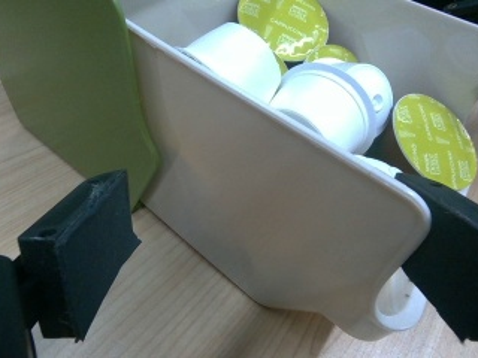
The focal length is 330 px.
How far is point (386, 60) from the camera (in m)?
0.18
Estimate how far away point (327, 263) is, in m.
0.09
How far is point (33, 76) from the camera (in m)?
0.17
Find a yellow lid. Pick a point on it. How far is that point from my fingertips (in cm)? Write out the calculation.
Where the fingertips would meet: pixel (256, 200), depth ≈ 11.4 cm
Yellow lid: pixel (432, 136), depth ≈ 15.8 cm
Ahead = object depth − fingertip depth = 15.8 − 11.4 = 4.4 cm
Right of the fingertips ≈ 9.0 cm
Down from the fingertips ≈ -2.8 cm
Total distance = √(ahead² + right² + down²) = √(4.4² + 9.0² + (-2.8)²) = 10.4 cm
